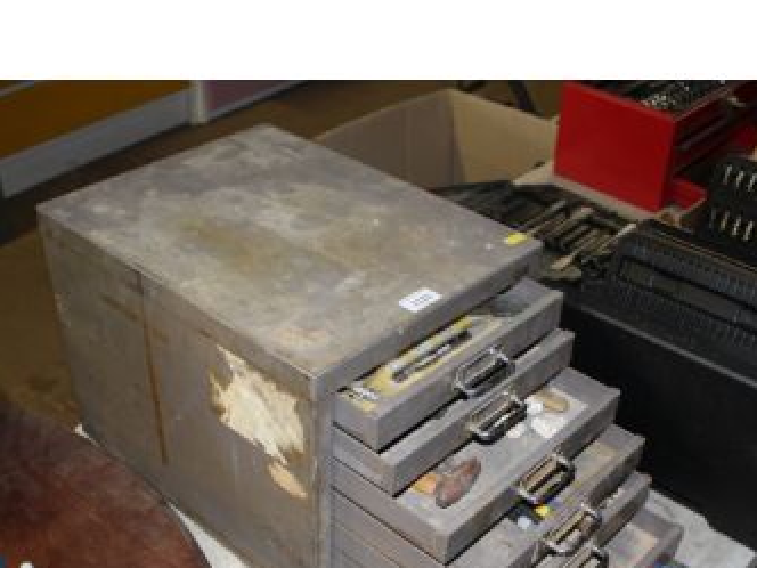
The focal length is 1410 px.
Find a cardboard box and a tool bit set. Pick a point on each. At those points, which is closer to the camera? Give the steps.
Cardboard box: pixel (445, 140), depth ≈ 232.8 cm
Tool bit set: pixel (550, 224), depth ≈ 182.3 cm
Comparison: 182.3 < 232.8
Closer: tool bit set
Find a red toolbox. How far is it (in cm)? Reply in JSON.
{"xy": [650, 138], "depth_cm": 189.9}
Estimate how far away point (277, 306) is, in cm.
129.1
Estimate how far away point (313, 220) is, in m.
1.40
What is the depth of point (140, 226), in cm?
138.0
